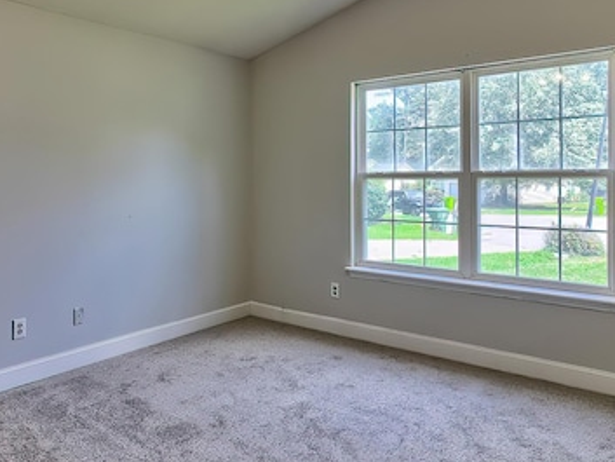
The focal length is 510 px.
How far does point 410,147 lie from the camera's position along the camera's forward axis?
3.91 meters

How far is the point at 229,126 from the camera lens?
14.4ft

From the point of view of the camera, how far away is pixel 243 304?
15.3ft

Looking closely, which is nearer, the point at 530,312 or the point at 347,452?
the point at 347,452

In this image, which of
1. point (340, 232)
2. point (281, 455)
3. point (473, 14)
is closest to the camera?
point (281, 455)

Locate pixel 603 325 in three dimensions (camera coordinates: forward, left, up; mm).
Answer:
(3182, -1692, -537)

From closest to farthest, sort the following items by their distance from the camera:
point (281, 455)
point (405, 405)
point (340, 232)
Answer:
1. point (281, 455)
2. point (405, 405)
3. point (340, 232)

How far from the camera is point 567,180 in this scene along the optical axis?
10.9 ft

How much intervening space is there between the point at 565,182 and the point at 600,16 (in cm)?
97

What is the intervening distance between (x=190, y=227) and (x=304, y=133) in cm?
122

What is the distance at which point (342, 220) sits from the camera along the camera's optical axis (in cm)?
414

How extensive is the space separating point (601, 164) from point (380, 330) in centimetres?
182

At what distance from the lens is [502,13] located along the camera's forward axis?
3.36 m

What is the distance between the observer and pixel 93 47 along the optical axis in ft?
10.8

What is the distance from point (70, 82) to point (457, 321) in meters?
3.05

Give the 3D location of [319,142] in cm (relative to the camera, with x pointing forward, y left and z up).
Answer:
(420, -8, 73)

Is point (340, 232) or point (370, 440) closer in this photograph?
point (370, 440)

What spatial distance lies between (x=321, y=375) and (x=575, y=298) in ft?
5.20

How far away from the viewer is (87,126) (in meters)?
3.29

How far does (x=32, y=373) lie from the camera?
305 cm

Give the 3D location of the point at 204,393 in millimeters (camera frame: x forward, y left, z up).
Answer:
(2972, 608, -937)

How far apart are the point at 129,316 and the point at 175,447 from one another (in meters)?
1.51

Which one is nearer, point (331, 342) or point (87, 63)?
point (87, 63)
